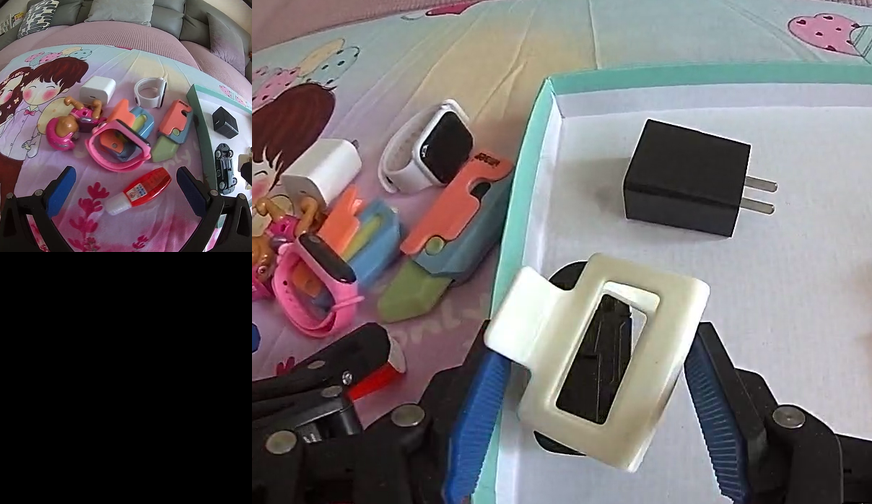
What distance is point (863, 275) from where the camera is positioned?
0.168 metres

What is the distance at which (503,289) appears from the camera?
0.181 meters

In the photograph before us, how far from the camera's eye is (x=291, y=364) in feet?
0.707

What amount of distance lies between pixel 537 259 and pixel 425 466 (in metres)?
0.143

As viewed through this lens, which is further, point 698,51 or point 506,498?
point 698,51

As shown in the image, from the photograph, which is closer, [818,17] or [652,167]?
[652,167]

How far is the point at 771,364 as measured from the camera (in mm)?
163

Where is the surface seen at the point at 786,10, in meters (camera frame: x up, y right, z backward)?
(0.186, 0.172, -0.276)

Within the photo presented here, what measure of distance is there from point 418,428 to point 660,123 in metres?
0.170

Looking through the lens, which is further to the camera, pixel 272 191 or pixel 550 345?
pixel 272 191

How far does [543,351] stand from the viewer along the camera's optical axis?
11.3 centimetres

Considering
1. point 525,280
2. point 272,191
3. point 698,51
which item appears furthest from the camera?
point 272,191

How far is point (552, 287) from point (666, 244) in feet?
0.324

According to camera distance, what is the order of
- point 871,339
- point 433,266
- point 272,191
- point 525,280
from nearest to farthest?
1. point 525,280
2. point 871,339
3. point 433,266
4. point 272,191

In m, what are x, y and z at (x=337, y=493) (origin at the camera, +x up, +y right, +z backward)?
(-0.047, -0.044, -0.069)

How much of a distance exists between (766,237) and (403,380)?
18.5cm

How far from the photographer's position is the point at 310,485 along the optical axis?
6.7 centimetres

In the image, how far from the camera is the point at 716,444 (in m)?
0.085

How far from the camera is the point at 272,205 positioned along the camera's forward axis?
0.247 m

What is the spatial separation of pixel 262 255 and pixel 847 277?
0.319 meters

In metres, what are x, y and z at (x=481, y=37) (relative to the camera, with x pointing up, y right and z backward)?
(0.170, -0.068, -0.324)

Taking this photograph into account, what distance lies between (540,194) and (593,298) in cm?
11.8

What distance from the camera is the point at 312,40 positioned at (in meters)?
0.428
